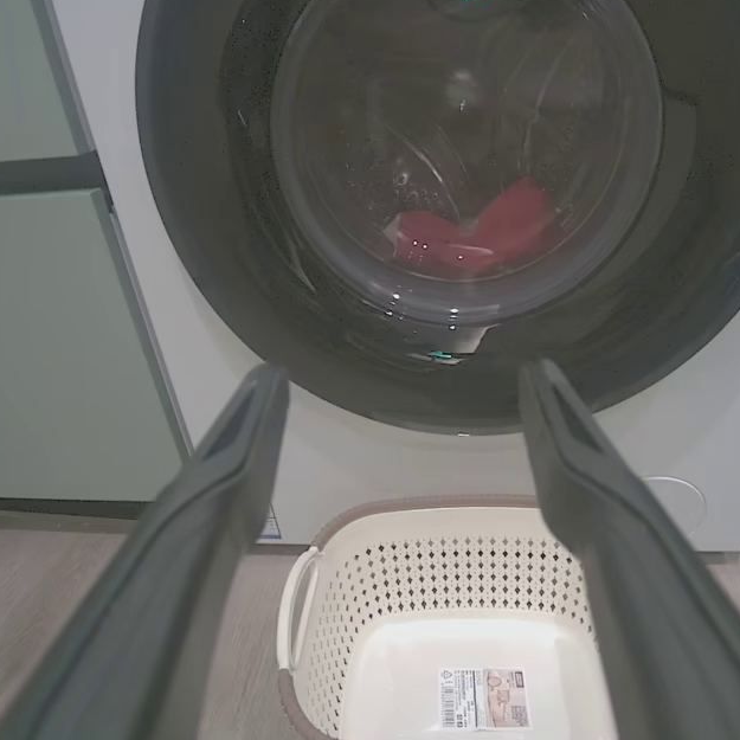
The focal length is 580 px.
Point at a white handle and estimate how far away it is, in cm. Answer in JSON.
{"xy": [287, 652], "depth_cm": 46.1}
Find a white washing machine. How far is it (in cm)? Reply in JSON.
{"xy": [482, 120], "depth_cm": 52.2}
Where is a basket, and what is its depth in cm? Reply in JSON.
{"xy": [435, 647], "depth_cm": 62.8}
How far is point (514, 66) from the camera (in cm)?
46.7
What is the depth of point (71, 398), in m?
0.657
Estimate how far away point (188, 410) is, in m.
0.635
